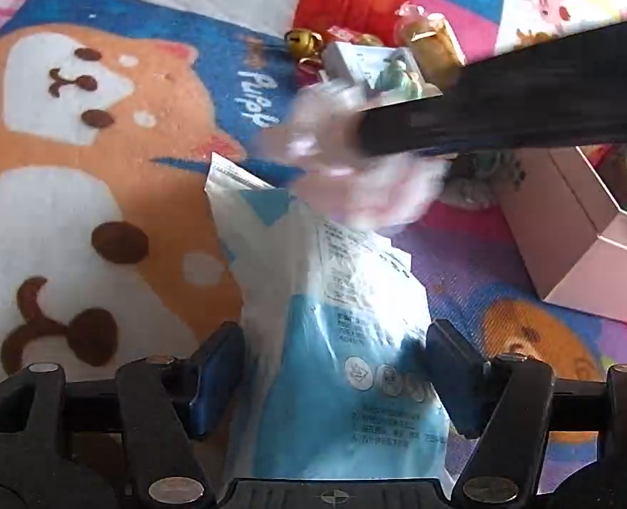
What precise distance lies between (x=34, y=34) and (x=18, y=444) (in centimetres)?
27.5

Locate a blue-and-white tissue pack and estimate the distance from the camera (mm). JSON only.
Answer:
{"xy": [338, 328], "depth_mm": 128}

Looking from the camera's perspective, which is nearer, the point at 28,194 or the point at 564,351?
the point at 28,194

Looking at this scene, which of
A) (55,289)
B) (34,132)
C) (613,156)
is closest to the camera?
(55,289)

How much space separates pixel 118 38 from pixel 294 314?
0.247 metres

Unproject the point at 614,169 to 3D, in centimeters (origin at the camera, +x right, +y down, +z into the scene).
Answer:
(22.4, -6.0, 34.9)

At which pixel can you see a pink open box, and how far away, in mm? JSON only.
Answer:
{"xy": [580, 234], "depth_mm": 252}

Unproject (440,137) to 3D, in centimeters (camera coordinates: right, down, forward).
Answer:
(3.5, -3.2, 14.2)

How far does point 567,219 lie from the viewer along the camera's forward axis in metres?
0.264

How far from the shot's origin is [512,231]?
0.308 m

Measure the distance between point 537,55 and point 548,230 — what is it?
0.185 m

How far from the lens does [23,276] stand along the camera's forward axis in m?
0.160

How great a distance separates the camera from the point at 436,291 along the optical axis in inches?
9.57

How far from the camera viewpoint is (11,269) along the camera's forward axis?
0.524 feet

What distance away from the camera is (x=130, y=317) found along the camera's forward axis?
16.9 centimetres

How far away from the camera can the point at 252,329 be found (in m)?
0.131

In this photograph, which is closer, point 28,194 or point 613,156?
point 28,194

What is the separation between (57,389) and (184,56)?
0.878ft

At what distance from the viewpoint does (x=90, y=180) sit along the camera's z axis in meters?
0.203
